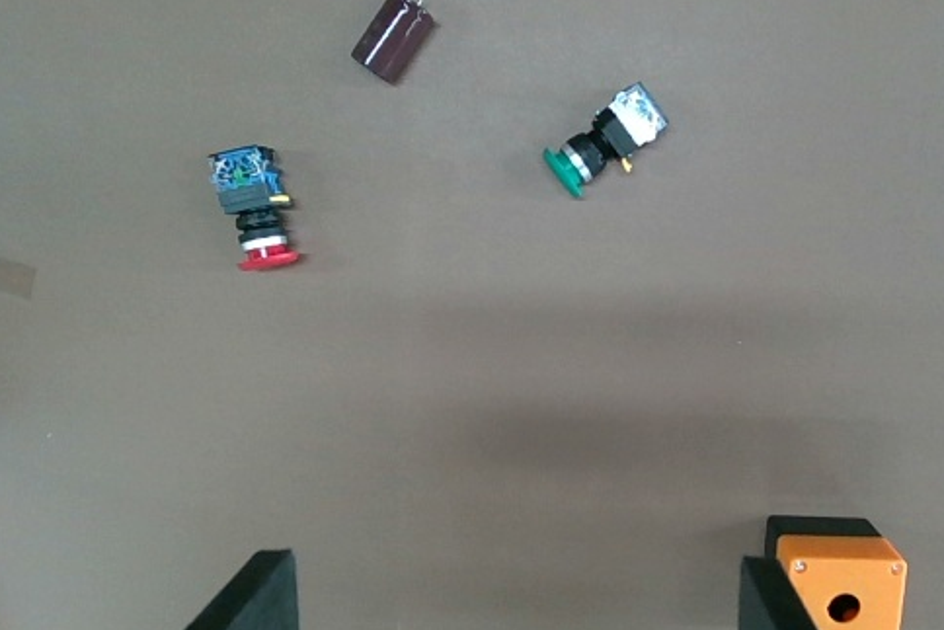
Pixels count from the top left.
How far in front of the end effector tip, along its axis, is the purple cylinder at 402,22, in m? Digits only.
0.337
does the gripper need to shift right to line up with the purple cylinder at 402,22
no
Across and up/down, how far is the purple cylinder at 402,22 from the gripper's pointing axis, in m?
left by 0.094; up by 0.196
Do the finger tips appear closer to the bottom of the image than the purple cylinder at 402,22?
yes
